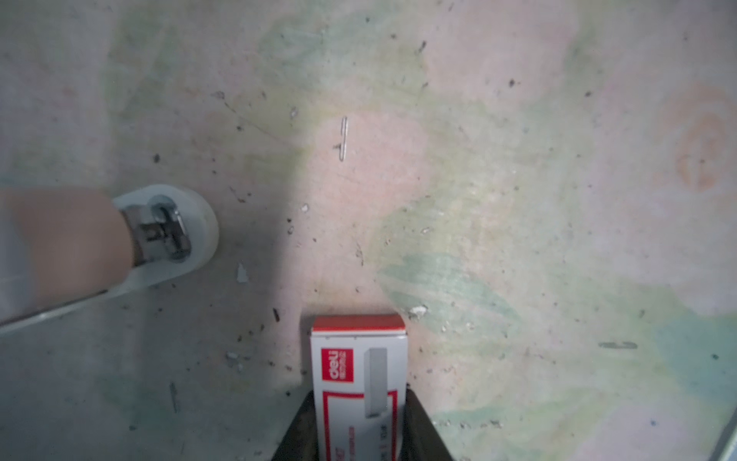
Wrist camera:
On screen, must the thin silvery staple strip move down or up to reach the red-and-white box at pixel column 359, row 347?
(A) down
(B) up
(A) down
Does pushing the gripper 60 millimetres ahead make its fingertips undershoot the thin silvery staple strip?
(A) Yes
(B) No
(B) No
